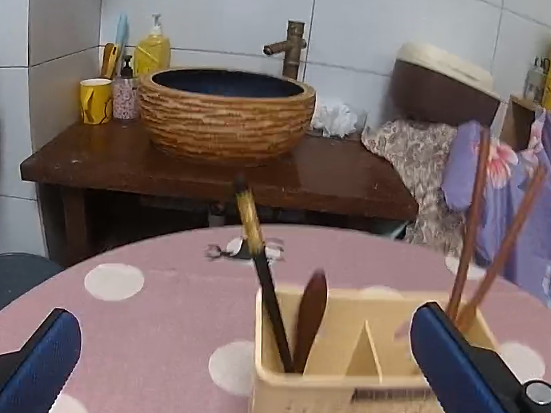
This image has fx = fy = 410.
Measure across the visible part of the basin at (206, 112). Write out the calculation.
Physical size ≈ 34.0 cm
Edges: (140, 107), (309, 124)
Apparent size = √((309 − 140)² + (124 − 107)²) = 170 px
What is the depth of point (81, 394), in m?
0.304
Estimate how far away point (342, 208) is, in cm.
74.3
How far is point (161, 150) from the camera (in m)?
0.840
